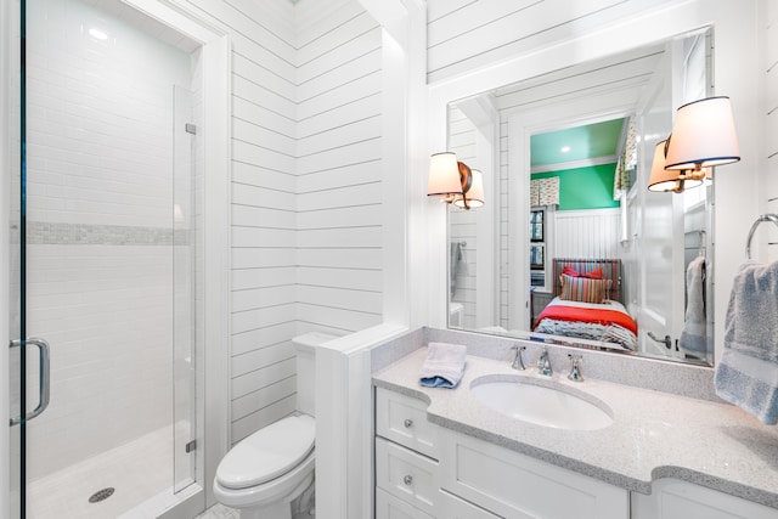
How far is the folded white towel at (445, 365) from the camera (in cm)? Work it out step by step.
Endpoints: (420, 370), (464, 369)
Actual span ≈ 16.7 cm
Span in the image = sqrt((464 - 420)^2 + (370 - 369)^2) = 44 px
Focal length ≈ 320 px
Depth = focal length * actual span / span in the image = 320 * 16.7 / 44 = 121.5 cm
